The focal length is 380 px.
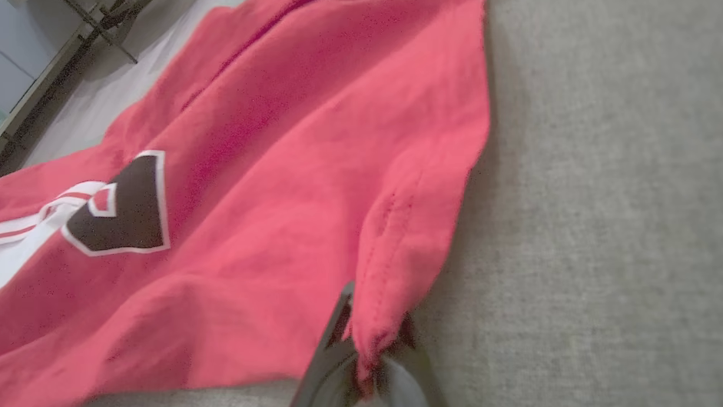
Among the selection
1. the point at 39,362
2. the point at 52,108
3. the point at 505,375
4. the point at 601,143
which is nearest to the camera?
the point at 505,375

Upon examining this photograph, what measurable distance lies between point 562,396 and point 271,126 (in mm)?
160

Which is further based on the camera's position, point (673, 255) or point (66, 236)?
point (66, 236)

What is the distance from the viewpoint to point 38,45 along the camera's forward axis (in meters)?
1.981

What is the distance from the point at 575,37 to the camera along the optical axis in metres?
0.155

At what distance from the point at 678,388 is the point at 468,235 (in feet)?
0.208

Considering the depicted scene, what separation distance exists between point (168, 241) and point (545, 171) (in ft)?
0.523

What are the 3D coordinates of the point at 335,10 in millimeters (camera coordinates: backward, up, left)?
(-189, 88, 12)

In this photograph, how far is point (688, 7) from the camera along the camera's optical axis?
0.140m

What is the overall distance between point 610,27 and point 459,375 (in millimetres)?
143

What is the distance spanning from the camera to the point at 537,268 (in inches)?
4.02

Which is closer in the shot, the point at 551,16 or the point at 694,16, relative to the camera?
the point at 694,16

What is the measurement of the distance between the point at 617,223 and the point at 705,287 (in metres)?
0.025

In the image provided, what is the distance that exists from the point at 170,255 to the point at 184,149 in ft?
0.159

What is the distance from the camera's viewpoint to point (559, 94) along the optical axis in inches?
5.46

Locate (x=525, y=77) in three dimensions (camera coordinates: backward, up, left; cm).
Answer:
(-15.2, 4.8, -6.3)

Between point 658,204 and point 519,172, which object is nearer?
point 658,204

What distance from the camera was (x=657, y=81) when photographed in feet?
0.407

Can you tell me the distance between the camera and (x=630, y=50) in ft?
0.453

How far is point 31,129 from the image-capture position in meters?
2.151

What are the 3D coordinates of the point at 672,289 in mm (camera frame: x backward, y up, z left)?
(-85, -20, -74)

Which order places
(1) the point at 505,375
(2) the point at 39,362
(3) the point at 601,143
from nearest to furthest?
1. (1) the point at 505,375
2. (3) the point at 601,143
3. (2) the point at 39,362

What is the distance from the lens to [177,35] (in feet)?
5.926
